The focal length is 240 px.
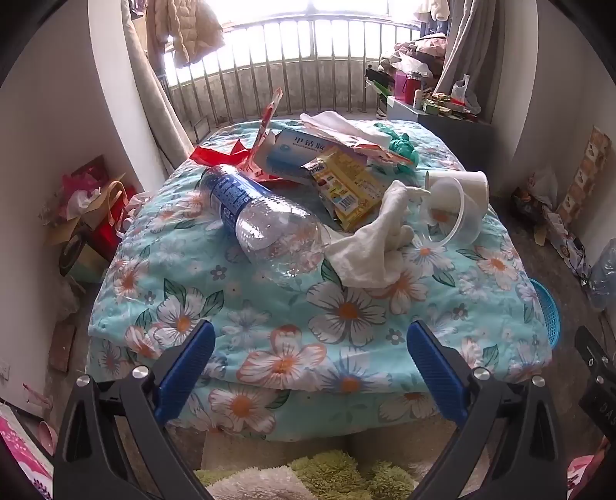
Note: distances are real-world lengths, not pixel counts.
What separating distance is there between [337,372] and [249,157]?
29.1 centimetres

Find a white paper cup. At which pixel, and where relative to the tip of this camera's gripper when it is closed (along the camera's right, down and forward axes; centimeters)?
(466, 185), offset (21.0, -13.3, 12.2)

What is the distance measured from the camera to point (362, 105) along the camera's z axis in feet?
6.590

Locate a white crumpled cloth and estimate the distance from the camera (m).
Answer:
[374,246], 0.200 m

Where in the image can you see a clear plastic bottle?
(262,219)

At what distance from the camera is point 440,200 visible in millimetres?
273

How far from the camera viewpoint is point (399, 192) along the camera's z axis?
0.233 meters

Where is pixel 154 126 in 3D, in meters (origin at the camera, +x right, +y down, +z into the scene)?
(-0.909, -0.783, 1.019)

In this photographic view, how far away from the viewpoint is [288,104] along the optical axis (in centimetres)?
199.4

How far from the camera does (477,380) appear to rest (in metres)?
0.057

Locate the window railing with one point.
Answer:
[293,77]

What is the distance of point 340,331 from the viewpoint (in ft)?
0.678

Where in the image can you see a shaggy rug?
(308, 477)

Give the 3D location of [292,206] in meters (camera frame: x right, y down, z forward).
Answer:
(-0.014, -0.047, 0.207)

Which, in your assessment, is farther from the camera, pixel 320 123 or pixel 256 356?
pixel 320 123

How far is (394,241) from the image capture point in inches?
9.50

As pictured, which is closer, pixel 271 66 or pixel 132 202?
pixel 132 202

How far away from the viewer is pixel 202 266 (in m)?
0.252

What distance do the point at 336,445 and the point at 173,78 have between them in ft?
9.232

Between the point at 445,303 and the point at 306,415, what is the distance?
0.563 ft

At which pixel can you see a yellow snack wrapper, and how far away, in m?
(347, 189), 0.285 m

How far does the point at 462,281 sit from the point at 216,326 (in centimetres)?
26.5

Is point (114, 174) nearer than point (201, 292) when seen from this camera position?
No
